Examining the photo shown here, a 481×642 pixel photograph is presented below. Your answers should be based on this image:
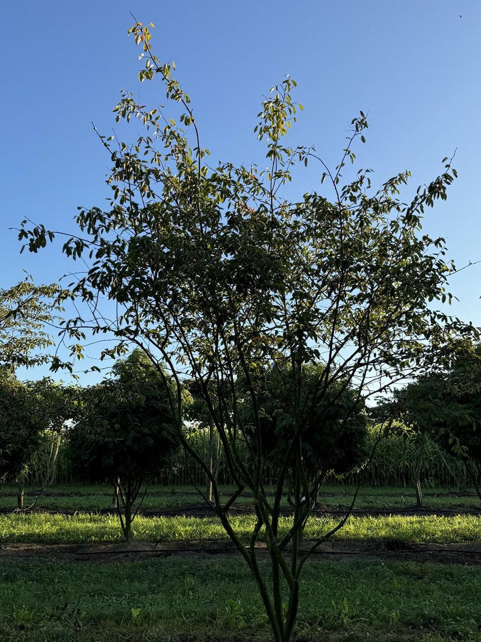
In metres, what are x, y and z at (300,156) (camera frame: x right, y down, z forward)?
(0.46, -1.26, 4.26)

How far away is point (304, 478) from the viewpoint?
14.1 feet

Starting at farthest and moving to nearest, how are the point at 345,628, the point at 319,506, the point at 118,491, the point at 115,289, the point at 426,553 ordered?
the point at 319,506, the point at 118,491, the point at 426,553, the point at 345,628, the point at 115,289

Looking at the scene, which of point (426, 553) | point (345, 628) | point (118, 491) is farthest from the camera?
point (118, 491)

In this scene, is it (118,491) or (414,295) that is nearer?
(414,295)

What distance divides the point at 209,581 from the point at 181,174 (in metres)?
5.63

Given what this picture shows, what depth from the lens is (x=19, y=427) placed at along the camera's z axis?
32.2 ft

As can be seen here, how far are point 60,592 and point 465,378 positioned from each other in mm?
5547

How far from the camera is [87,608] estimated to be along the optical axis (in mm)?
5750

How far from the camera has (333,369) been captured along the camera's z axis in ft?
15.8

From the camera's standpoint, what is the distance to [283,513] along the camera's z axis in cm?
1669

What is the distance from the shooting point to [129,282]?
4054mm

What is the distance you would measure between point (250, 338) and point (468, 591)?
5.16m

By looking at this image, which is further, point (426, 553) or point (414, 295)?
point (426, 553)

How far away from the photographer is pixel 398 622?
5303 mm

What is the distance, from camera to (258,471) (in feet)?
13.8

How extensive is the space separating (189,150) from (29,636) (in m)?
4.50

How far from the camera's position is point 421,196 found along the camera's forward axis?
423 centimetres

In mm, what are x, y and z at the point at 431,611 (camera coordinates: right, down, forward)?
(1964, 2982, 5462)

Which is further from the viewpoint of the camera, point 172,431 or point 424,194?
point 172,431

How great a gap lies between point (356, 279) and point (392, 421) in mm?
1311

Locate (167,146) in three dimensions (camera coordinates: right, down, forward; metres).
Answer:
(-0.57, -1.37, 4.42)

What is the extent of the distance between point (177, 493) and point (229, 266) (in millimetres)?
20035
